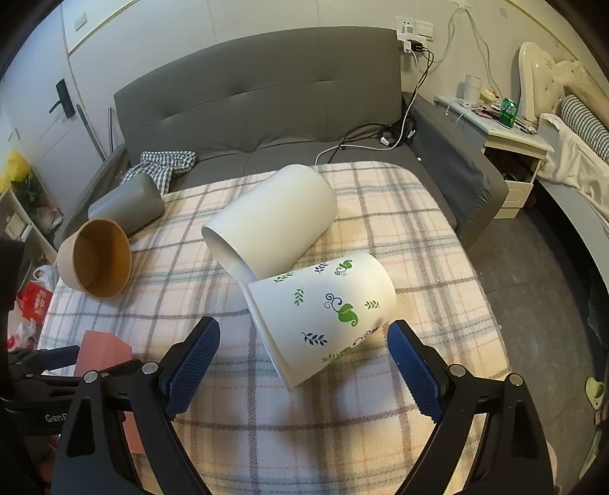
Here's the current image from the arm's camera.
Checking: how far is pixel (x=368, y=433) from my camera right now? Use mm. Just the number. 116
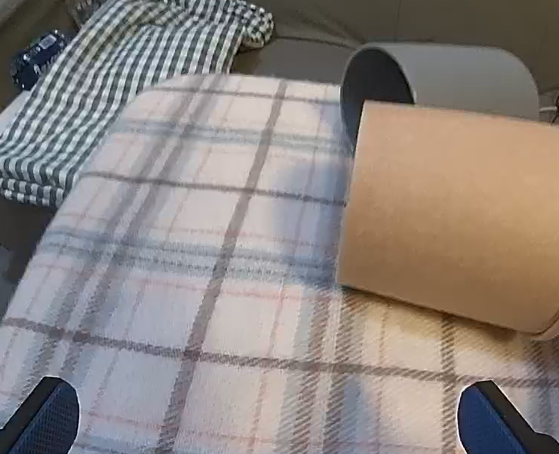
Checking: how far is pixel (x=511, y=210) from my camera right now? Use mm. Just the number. 135
